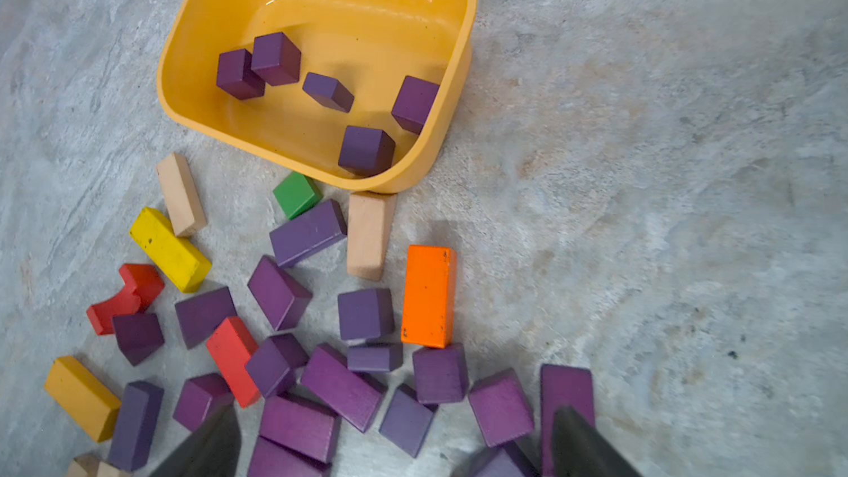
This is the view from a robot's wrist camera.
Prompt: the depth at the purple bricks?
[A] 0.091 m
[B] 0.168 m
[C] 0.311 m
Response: C

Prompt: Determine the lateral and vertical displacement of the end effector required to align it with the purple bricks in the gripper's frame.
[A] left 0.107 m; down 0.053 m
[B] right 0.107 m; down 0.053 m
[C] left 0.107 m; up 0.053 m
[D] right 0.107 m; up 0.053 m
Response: C

